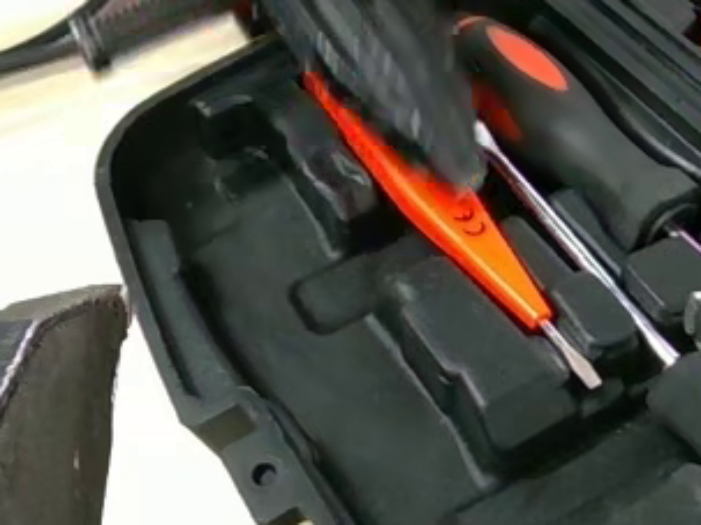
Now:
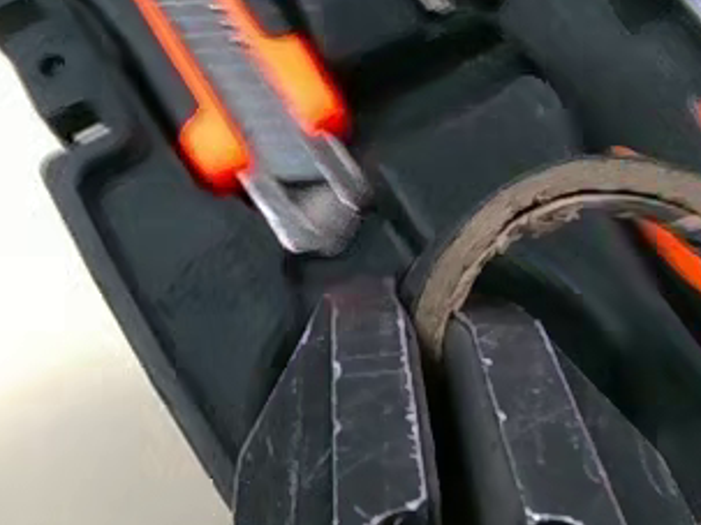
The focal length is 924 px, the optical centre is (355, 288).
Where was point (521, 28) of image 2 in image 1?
[672, 414]
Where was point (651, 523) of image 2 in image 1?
on the gripper
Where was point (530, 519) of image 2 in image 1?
on the gripper
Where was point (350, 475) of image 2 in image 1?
on the gripper
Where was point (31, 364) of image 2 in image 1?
out of view
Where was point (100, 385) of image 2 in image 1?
out of view
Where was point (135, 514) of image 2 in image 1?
out of view
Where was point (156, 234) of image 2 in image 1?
out of view
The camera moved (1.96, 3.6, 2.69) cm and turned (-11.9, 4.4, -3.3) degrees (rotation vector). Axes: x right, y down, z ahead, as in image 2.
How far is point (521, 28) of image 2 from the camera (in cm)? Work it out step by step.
In image 1: (672, 414)
Lens distortion: small
With the camera's turn undone = (672, 414) rotated by (11.9, -4.4, 3.3) degrees = (590, 236)
Shift in y = 236 − 28 = 208 px
Pixels from centre = 236 − 288 = -52 px
Depth = (focal length × move down − pixels from centre × move ahead) / shift = (924 × 3.6 − (-52) × 2.69) / 208 = (3326.4 − (-139.88)) / 208 = 3466.28 / 208 = 16.7 cm
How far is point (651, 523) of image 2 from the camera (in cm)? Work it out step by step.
In image 1: it moves with the camera, so can't triangulate
Estimated depth ≈ 6.3 cm
